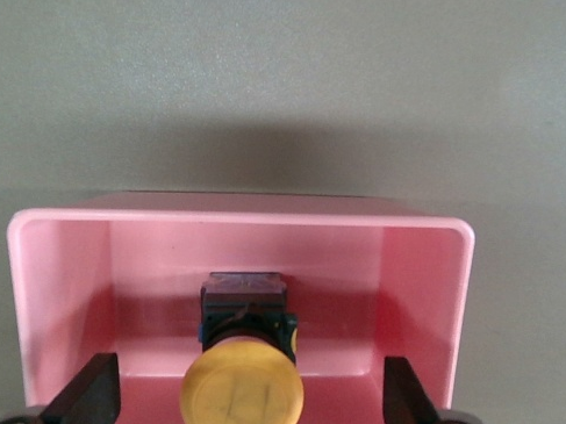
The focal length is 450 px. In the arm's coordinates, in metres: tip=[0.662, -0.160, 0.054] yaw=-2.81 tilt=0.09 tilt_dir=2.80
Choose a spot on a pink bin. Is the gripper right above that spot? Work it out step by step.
Pink bin: pixel (235, 218)
Going straight down, the gripper lands at: (255, 367)
Offset right in the picture ≈ -0.005 m
Offset up in the picture ≈ 0.059 m
Picture right, in the arm's axes = (cos(yaw), sin(yaw)) = (cos(-2.81), sin(-2.81)) = (-0.946, -0.326)
Picture up, in the arm's axes = (-sin(yaw), cos(yaw)) = (0.326, -0.946)
Move = offset right × picture right + offset up × picture up = -0.005 × (-0.946, -0.326) + 0.059 × (0.326, -0.946) = (0.024, -0.054) m
Target = tip + move = (0.662, -0.160) + (0.024, -0.054) = (0.686, -0.214) m
Distance to move = √(0.024² + (-0.054)²) = 0.059 m
Lined up (within 0.02 m)? 0.059 ≥ 0.02, so no
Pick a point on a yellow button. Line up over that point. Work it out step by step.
Yellow button: pixel (242, 397)
Going straight down, the gripper lands at: (255, 367)
Offset right in the picture ≈ -0.004 m
Offset up in the picture ≈ 0.006 m (measured parallel to the ground, though from here the point appears below the landing spot)
Picture right, in the arm's axes = (cos(yaw), sin(yaw)) = (cos(-2.81), sin(-2.81)) = (-0.946, -0.326)
Picture up, in the arm's axes = (-sin(yaw), cos(yaw)) = (0.326, -0.946)
Move = offset right × picture right + offset up × picture up = -0.004 × (-0.946, -0.326) + 0.006 × (0.326, -0.946) = (0.006, -0.004) m
Target = tip + move = (0.662, -0.160) + (0.006, -0.004) = (0.668, -0.164) m
Distance to move = √(0.006² + (-0.004)²) = 0.007 m
Lined up to begin with (within 0.02 m)? 0.007 < 0.02, so yes
